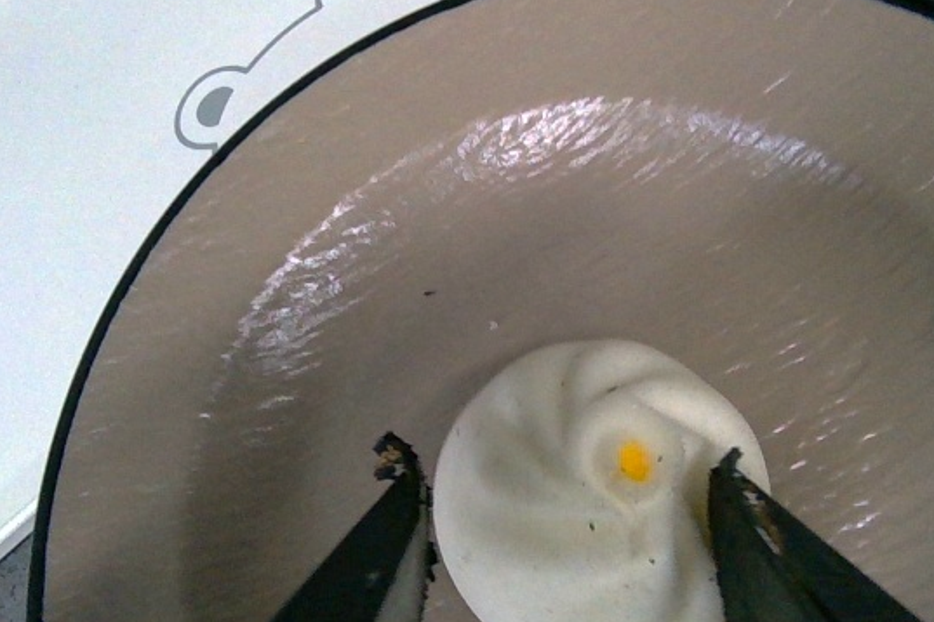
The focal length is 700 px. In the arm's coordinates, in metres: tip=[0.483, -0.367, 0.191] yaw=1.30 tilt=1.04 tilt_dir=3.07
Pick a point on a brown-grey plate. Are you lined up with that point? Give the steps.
Brown-grey plate: at (771, 172)
Going straight down, the gripper lands at: (559, 489)
Offset right in the picture ≈ 0.042 m
Offset up in the picture ≈ 0.071 m
Picture right, in the arm's axes = (cos(yaw), sin(yaw)) = (cos(1.30), sin(1.30)) = (0.267, 0.964)
Picture up, in the arm's axes = (-sin(yaw), cos(yaw)) = (-0.964, 0.267)
Move = offset right × picture right + offset up × picture up = 0.042 × (0.267, 0.964) + 0.071 × (-0.964, 0.267) = (-0.057, 0.059) m
New position = tip + move = (0.483, -0.367) + (-0.057, 0.059) = (0.426, -0.308) m
Distance to move = √((-0.057)² + 0.059²) = 0.082 m
Lined up (within 0.02 m)? 0.082 ≥ 0.02, so no
